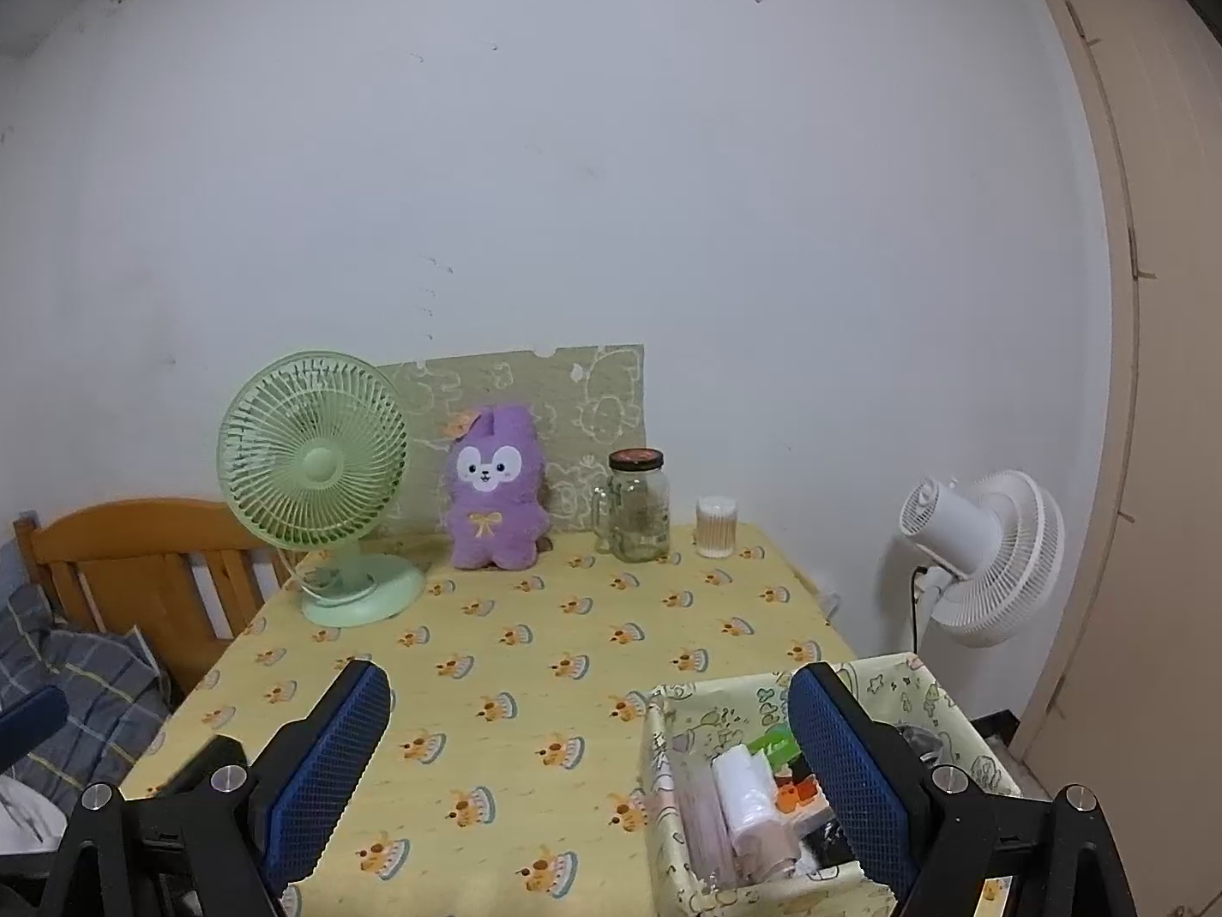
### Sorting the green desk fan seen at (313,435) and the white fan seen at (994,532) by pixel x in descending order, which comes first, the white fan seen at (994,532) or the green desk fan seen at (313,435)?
the white fan

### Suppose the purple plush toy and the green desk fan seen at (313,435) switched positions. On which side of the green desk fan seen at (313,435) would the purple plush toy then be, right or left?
left

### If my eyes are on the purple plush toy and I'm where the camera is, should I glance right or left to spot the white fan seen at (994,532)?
right

